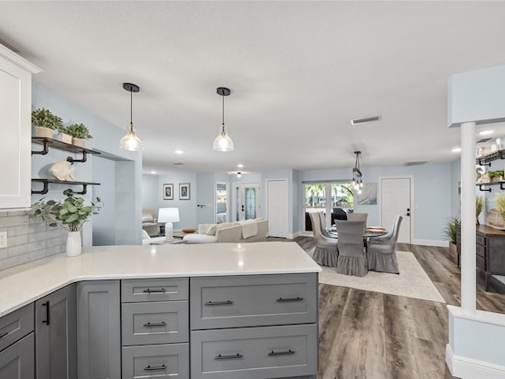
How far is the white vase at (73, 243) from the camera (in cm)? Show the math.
Edges: (74, 231), (74, 256)
True size ~ 21.6 cm
Size in the image = 256 - 231 = 25 px
Focal length ~ 240 px
Depth = focal length * true size / size in the image = 240 * 21.6 / 25 = 207.4 cm
